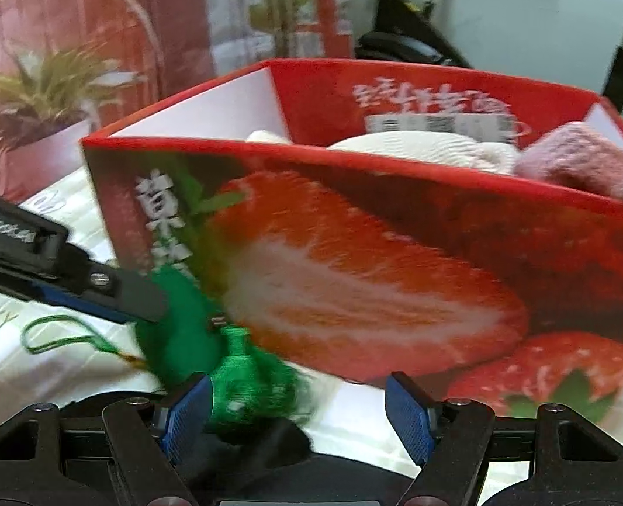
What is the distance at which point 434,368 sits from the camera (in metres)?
0.198

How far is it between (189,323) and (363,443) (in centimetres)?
10.3

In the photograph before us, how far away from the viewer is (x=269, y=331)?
9.25 inches

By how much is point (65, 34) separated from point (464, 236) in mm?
631

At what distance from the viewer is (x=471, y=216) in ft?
0.492

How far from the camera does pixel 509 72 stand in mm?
1081

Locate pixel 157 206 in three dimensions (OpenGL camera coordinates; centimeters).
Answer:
(-8.1, 2.5, -22.1)

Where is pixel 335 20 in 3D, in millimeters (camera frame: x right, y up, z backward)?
(57, 537, -903)

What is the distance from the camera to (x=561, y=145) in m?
0.136

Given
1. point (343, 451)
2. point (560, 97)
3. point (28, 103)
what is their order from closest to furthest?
1. point (343, 451)
2. point (560, 97)
3. point (28, 103)

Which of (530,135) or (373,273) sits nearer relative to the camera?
(373,273)

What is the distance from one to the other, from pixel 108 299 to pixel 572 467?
176 millimetres

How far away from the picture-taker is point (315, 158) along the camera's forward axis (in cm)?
16.6

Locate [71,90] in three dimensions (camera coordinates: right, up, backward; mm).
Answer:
(-357, 250, -553)

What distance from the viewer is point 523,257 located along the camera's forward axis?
0.148 metres

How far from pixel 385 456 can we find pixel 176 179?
0.551 ft

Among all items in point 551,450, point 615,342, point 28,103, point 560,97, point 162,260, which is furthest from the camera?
point 28,103

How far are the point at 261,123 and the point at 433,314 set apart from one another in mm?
266

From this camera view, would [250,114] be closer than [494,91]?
No

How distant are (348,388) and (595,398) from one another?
0.131 m

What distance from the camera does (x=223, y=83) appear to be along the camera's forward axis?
1.106 ft

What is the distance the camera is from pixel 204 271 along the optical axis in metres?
0.232
